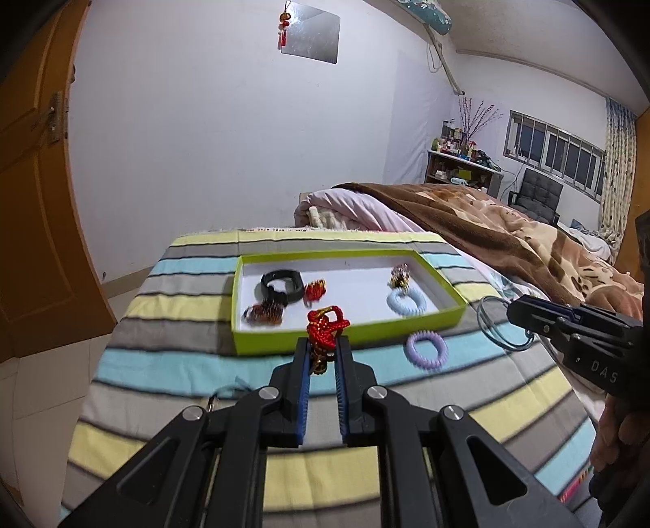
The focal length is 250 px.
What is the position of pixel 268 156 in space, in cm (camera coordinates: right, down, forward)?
(-28.1, -66.4, 121.9)

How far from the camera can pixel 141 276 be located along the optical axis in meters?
1.055

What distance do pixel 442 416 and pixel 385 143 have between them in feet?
6.544

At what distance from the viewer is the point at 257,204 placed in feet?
4.365

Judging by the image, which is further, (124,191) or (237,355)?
(124,191)

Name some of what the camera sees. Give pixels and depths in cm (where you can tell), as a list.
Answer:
- gold clip [399, 277]: 34.9 cm
- pale blue coil tie [407, 301]
- green tray [349, 331]
- brown comb clip [264, 314]: 26.9 cm
- purple coil tie [427, 349]
- red knot [326, 325]: 12.0 cm

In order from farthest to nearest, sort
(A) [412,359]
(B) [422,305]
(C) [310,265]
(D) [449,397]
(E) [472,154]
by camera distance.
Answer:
(E) [472,154]
(C) [310,265]
(B) [422,305]
(A) [412,359]
(D) [449,397]

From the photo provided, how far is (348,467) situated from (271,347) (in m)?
0.133

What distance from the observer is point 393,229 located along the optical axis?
25.05 inches

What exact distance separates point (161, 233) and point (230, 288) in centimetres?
103.1

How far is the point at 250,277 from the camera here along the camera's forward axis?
0.347 meters

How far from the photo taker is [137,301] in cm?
27.4

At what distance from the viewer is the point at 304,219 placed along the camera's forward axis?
0.819 m

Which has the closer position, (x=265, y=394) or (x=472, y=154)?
(x=265, y=394)

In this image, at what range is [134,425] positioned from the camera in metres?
0.144

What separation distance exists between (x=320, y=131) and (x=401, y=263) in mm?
1264

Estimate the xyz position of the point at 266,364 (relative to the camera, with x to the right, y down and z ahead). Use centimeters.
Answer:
(-5.2, 8.2, 22.9)

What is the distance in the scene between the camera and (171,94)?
733 millimetres
